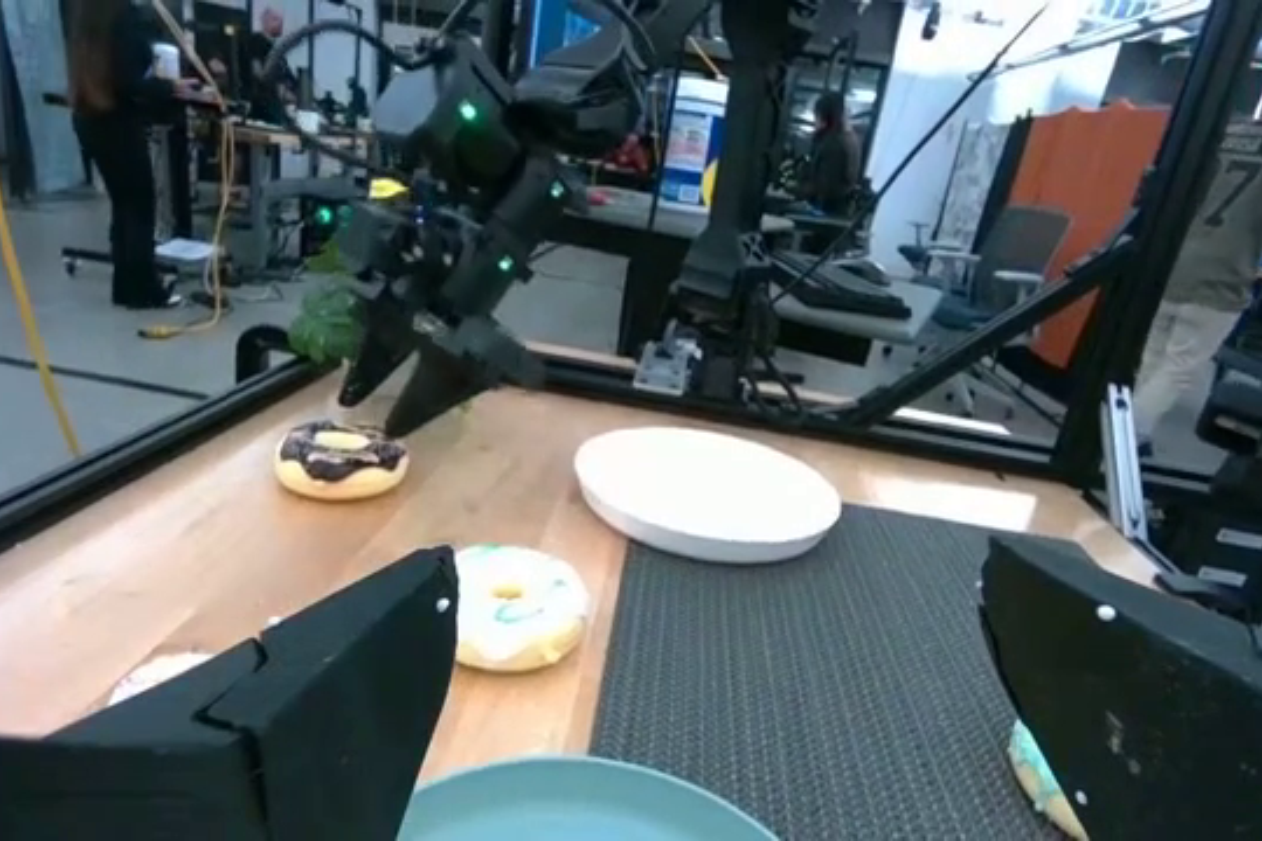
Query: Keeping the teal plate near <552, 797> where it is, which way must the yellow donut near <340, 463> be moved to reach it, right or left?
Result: Right.
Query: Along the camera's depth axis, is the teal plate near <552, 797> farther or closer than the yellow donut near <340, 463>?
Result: Closer.
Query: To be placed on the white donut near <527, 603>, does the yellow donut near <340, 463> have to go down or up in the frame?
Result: Down.
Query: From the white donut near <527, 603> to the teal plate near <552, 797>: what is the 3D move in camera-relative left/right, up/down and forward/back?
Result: Right: 2.5 centimeters, down: 5.0 centimeters, back: 9.9 centimeters.
